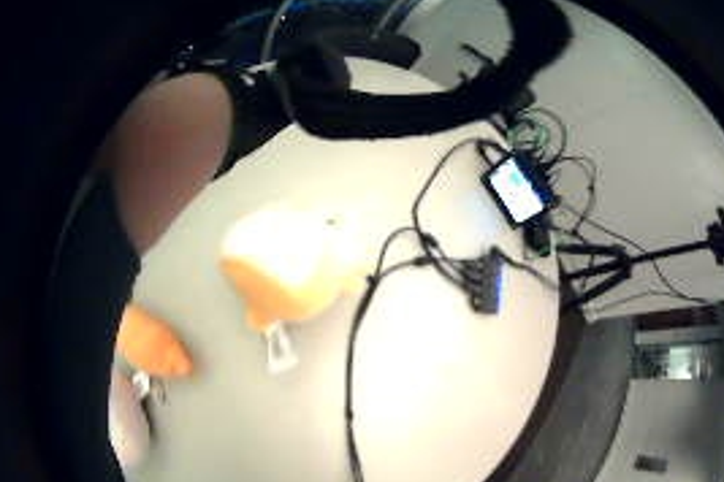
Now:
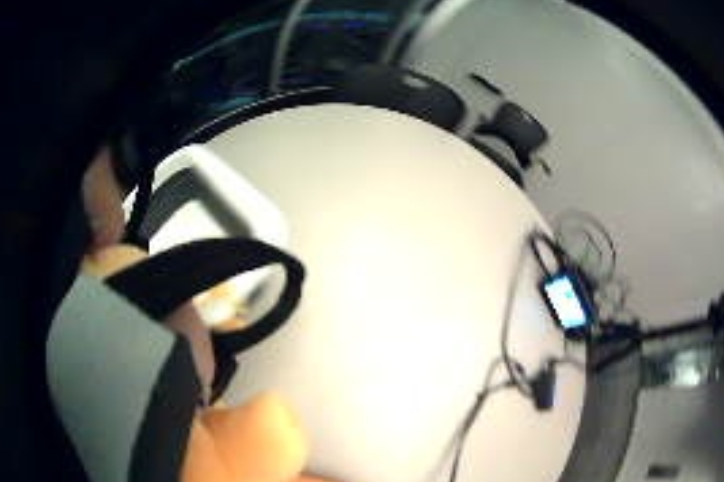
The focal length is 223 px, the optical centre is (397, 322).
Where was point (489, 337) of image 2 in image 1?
[394, 209]
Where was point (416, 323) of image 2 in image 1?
[302, 188]
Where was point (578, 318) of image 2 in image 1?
[533, 207]
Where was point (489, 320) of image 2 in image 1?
[396, 191]
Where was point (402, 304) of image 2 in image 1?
[292, 174]
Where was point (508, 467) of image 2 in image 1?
[427, 381]
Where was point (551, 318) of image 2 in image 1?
[501, 215]
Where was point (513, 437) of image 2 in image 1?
[434, 336]
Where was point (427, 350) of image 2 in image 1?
[308, 210]
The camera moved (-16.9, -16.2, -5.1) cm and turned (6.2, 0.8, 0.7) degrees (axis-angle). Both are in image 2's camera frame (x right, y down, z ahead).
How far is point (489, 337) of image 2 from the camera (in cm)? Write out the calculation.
Match in image 1: (394, 209)
Lens distortion: too large to triangulate
Estimated depth ≈ 36.2 cm
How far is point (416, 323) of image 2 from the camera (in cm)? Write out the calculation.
Match in image 1: (302, 188)
Lens distortion: too large to triangulate
Estimated depth ≈ 32.7 cm
